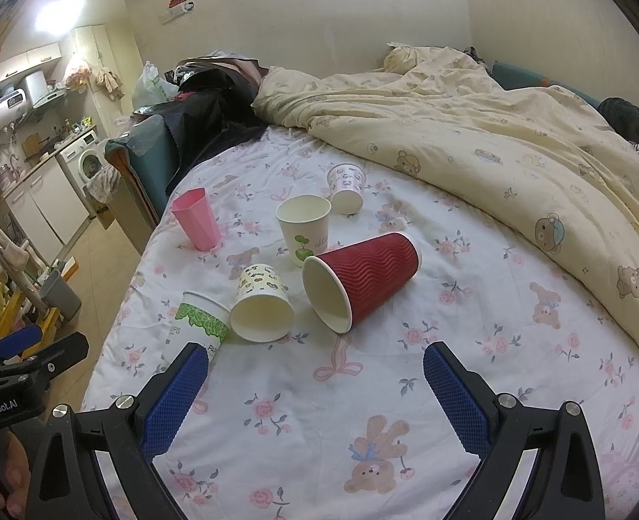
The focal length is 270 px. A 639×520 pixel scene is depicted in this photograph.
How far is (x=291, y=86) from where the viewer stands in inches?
37.45

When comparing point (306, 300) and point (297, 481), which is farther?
point (306, 300)

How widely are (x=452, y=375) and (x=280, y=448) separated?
203mm

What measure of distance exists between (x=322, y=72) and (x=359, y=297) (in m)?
1.493

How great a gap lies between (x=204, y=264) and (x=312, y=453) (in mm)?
322

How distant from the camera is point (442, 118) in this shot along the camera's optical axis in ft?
1.899

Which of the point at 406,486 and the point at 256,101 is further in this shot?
the point at 256,101

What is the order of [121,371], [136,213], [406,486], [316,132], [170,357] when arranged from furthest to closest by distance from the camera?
[136,213] > [316,132] > [121,371] > [170,357] > [406,486]

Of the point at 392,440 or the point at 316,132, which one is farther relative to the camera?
the point at 316,132

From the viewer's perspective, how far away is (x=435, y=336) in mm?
268

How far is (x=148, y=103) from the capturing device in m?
0.859

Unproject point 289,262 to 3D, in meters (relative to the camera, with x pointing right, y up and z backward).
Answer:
(-0.043, -0.003, -0.387)

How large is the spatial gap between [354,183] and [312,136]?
0.384 meters

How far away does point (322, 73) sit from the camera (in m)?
1.265

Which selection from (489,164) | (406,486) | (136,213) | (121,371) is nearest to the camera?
(406,486)

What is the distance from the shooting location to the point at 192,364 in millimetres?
95

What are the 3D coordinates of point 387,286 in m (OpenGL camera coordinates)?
(0.073, -0.028, -0.280)

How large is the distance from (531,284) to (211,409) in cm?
41.4

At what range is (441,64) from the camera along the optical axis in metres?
0.885

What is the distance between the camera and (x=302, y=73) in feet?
3.375

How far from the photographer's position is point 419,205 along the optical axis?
0.415 meters

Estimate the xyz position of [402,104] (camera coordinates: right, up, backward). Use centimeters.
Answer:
(24.3, 45.3, -66.2)

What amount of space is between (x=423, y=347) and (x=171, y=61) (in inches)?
71.10
